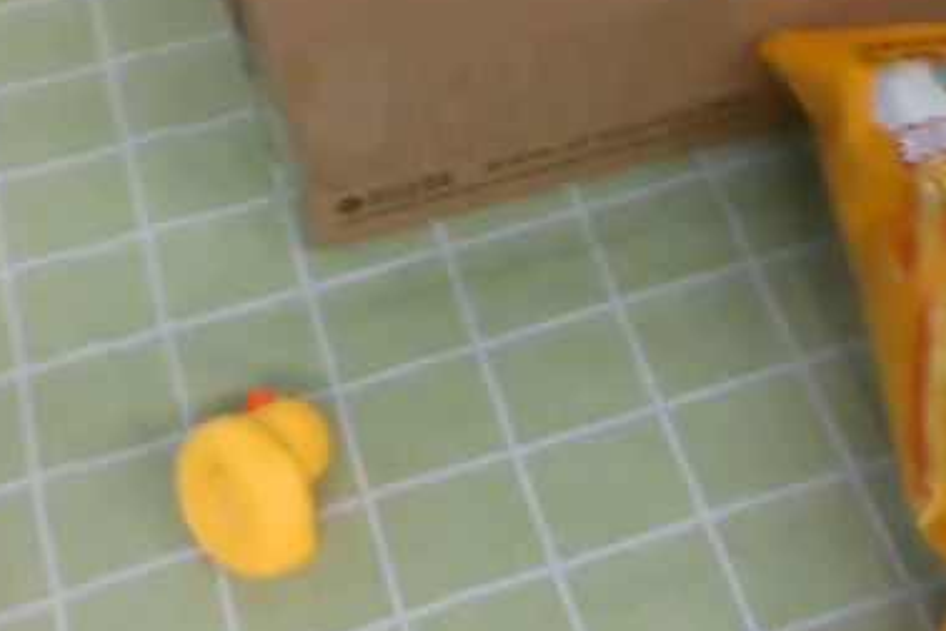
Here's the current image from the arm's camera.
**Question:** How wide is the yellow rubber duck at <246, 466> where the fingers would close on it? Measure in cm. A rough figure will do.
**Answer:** around 4 cm

